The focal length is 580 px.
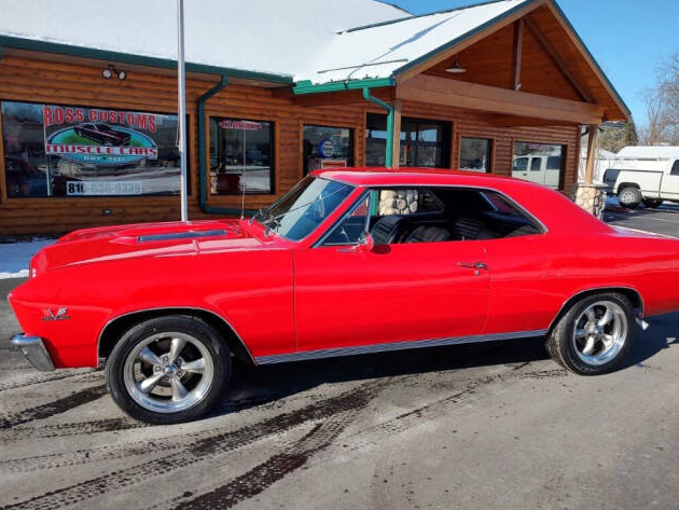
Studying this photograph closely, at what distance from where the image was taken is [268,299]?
3.70m

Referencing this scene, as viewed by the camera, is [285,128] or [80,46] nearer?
[80,46]

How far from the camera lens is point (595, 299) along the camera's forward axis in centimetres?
449

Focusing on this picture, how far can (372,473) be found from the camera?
10.3 feet

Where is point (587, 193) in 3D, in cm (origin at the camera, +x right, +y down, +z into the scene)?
(649, -161, 1489)

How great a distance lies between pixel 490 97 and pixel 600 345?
7.97m

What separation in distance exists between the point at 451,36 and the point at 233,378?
803 cm

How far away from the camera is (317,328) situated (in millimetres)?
3825

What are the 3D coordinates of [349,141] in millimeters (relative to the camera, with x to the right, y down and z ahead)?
(270, -2850, 14760)

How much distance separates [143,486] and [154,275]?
1.18 meters

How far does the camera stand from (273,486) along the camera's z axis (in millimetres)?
3010

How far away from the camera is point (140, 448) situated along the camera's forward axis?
343 centimetres

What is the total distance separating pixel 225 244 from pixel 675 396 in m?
3.46

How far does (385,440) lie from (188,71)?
922cm

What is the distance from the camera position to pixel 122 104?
11.5m

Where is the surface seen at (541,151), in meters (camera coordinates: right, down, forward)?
(6.84, -3.50, 19.41)

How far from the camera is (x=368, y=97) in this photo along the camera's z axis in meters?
9.89

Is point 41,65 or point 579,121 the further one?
point 579,121

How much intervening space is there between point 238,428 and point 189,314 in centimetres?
77

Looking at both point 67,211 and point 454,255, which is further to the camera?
point 67,211

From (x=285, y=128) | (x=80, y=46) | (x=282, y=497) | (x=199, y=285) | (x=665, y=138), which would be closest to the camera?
(x=282, y=497)

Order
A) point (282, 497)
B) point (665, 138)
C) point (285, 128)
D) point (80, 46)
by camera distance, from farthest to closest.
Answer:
1. point (665, 138)
2. point (285, 128)
3. point (80, 46)
4. point (282, 497)

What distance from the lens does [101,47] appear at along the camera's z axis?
9995 millimetres
